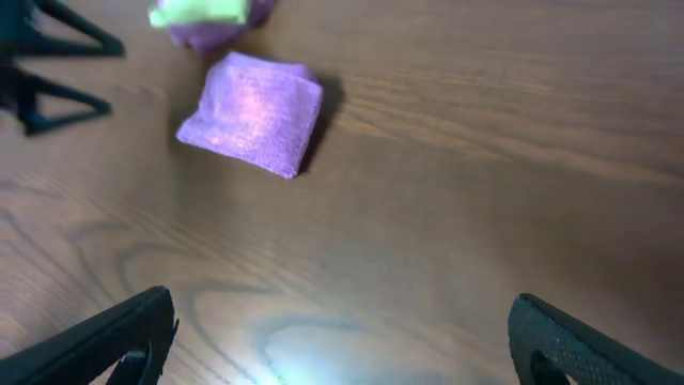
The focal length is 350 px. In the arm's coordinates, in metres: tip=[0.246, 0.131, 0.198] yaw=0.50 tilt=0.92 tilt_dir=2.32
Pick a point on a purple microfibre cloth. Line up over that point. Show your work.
Purple microfibre cloth: pixel (252, 121)
Spot straight below the gripper: (420, 344)
Offset right in the picture ≈ -0.144 m
Offset up in the picture ≈ 0.210 m
Picture right, in the arm's axes = (cos(yaw), sin(yaw)) = (cos(0.50), sin(0.50)) = (0.878, 0.479)
Picture up, in the arm's axes = (-sin(yaw), cos(yaw)) = (-0.479, 0.878)
Move = offset right · picture right + offset up · picture up = -0.144 · (0.878, 0.479) + 0.210 · (-0.479, 0.878) = (-0.227, 0.115) m
New position = tip + move = (0.246, 0.131) + (-0.227, 0.115) = (0.019, 0.246) m
Length of the move = √((-0.227)² + 0.115²) = 0.254 m
Lined up already (within 0.02 m)? 0.254 ≥ 0.02, so no
